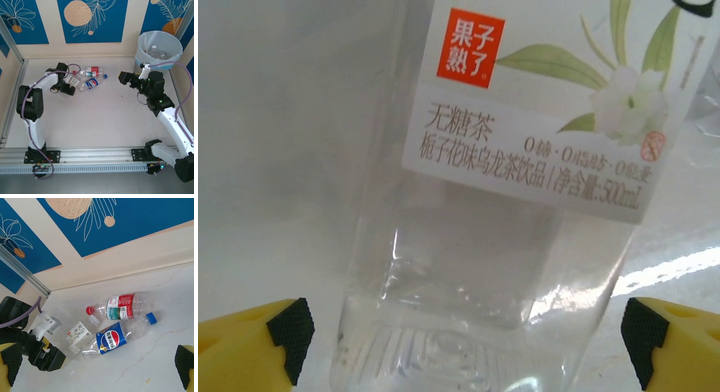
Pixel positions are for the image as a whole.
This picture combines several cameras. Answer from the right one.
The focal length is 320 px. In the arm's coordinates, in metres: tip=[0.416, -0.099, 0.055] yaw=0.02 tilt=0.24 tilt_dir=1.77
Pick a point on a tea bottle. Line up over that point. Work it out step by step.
Tea bottle: pixel (474, 262)
Where the gripper would land: (467, 264)
Gap right in the picture ~ 0.003 m
Gap up in the picture ~ 0.001 m
Picture right, in the arm's axes = (cos(yaw), sin(yaw)) = (cos(0.02), sin(0.02)) = (1.000, 0.020)
Picture up, in the arm's axes = (-sin(yaw), cos(yaw)) = (-0.020, 1.000)
Move = gap right * picture right + gap up * picture up = 0.003 * (1.000, 0.020) + 0.001 * (-0.020, 1.000) = (0.003, 0.001) m
New position = tip + move = (0.416, -0.099) + (0.003, 0.001) = (0.419, -0.098) m
Length of the move = sqrt(0.003**2 + 0.001**2) = 0.003 m
Lined up to begin with (within 0.02 m)? 0.003 < 0.02, so yes
